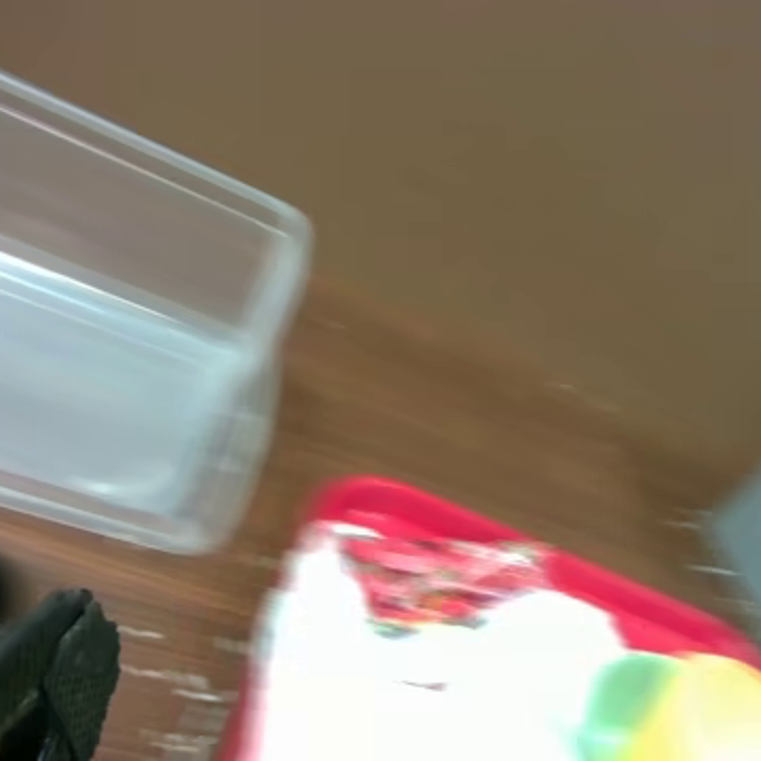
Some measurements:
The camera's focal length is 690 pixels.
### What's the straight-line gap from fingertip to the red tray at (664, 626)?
About 14.5 inches.

